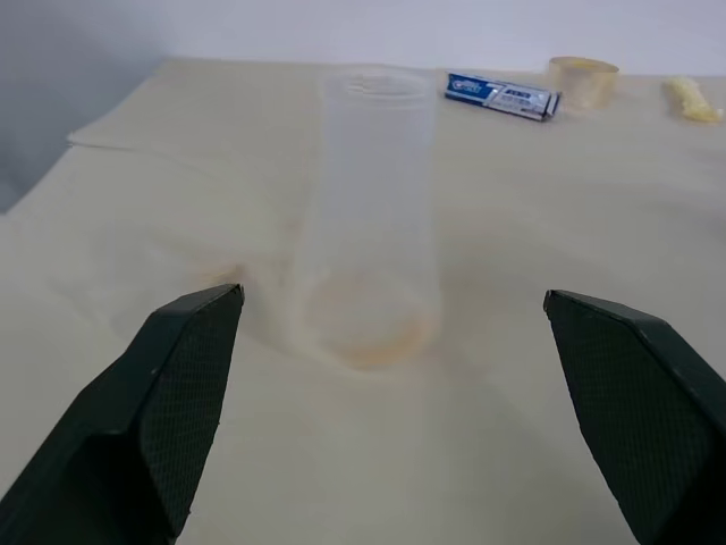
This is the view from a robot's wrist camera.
**What's the depth to the surface at <145, 375>? In mm, please.**
It's about 61 mm away.

**What's nearer the camera in this picture, the surface at <439, 395> or the surface at <124, 291>?**
The surface at <439, 395> is closest.

**Tell me the distance from the viewpoint to the surface at <224, 288>. In mm, please.**
That's 95 mm.

**How much larger is the depth of the surface at <423, 334> than that of the surface at <651, 470>? In mm, please.**
Around 159 mm, I think.

